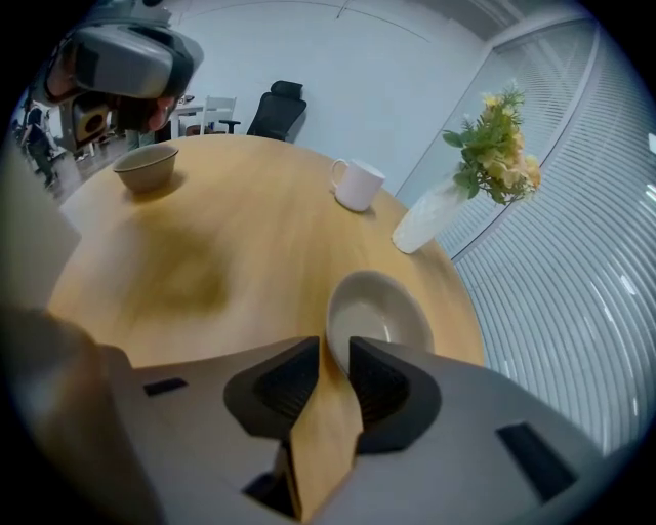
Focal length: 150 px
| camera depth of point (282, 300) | 0.151 m |
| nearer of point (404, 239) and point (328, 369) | point (328, 369) |
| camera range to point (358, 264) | 0.232 m |
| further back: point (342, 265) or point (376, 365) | point (342, 265) |
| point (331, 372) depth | 0.125 m |
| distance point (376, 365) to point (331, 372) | 0.073 m |
